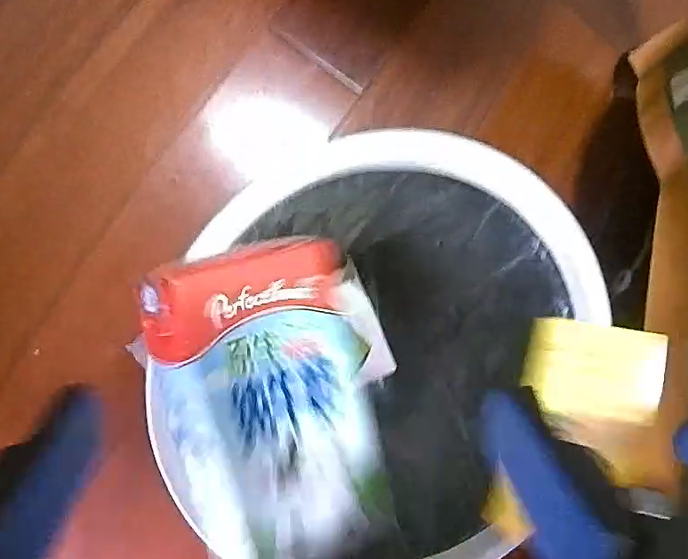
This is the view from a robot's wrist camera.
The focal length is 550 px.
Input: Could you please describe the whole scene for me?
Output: The photo looks down at a round bin with a white rim and a dark lining, standing on a shiny reddish-brown wooden floor. A colourful package is over the left part of the bin, and something yellow is near its right edge. Blurry dark blue gripper fingers reach in from the lower part of the view.
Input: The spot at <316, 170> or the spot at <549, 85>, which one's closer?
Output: The spot at <316, 170>.
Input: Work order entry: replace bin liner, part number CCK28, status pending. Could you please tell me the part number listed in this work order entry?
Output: The part number listed is CCK28.
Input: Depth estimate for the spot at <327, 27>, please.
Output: 52.8 centimetres.
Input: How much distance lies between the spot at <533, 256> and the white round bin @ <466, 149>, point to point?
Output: 8.4 centimetres.
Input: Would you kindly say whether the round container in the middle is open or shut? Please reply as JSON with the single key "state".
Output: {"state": "open"}
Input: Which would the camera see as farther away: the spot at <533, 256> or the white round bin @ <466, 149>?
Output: The spot at <533, 256>.
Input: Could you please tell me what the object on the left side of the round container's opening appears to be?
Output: It appears to be a package with a red top and a light blue and white lower part.
